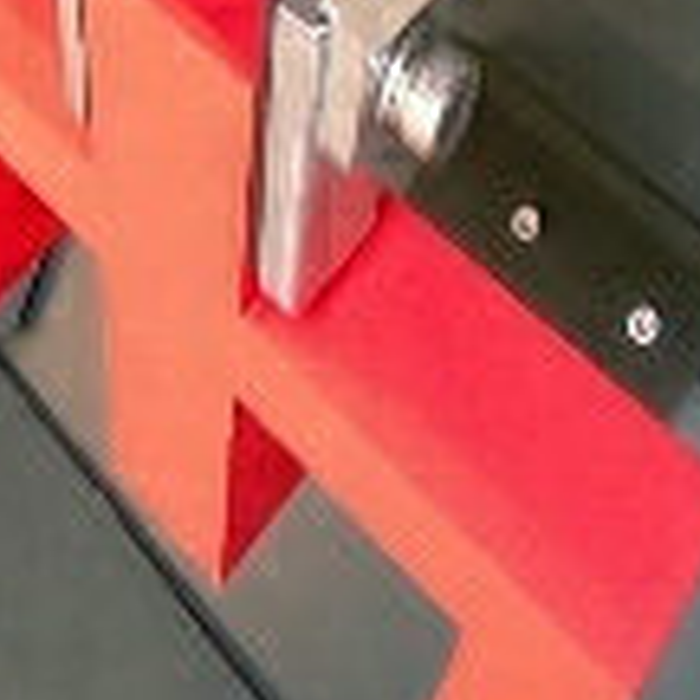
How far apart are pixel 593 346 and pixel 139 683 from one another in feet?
0.746

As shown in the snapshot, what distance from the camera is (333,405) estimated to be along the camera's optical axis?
0.468 ft

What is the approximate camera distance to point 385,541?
0.487ft

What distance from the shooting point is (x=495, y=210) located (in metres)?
0.409

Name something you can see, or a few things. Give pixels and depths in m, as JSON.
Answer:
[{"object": "fixture", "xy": [580, 243], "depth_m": 0.398}]

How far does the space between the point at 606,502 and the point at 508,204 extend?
0.892 ft

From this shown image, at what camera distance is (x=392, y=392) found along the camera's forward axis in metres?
0.145

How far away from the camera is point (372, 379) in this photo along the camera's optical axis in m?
0.146

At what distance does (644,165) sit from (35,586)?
300mm

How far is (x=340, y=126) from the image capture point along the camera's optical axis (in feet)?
0.377

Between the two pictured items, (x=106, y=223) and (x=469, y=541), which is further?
(x=106, y=223)

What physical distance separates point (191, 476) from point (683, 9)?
274 millimetres

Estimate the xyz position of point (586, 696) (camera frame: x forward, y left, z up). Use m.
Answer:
(0.135, -0.029, -0.033)

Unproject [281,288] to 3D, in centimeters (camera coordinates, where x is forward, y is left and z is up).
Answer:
(13.7, 0.9, 0.6)

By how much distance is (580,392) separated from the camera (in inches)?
5.92

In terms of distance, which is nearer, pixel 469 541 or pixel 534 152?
pixel 469 541

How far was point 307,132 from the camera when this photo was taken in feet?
0.387

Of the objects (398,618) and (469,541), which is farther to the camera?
(398,618)
